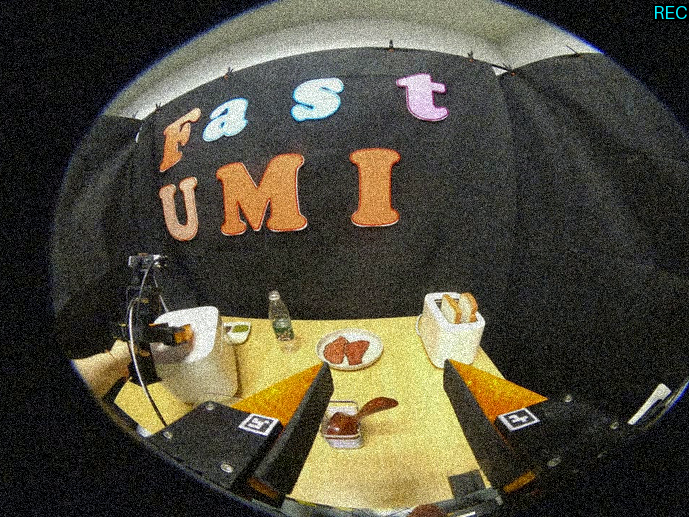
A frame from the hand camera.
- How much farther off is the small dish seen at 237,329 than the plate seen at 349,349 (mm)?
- 165 millimetres
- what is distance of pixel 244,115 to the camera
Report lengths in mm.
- 676 millimetres
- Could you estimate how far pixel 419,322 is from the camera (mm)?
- 764 millimetres
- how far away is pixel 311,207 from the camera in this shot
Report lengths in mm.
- 772 millimetres
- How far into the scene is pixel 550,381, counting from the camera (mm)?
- 456 millimetres
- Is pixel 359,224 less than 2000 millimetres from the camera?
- yes
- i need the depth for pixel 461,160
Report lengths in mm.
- 669 millimetres
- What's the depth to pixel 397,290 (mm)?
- 844 millimetres
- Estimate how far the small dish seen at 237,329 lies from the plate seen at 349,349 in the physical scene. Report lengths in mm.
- 463 millimetres
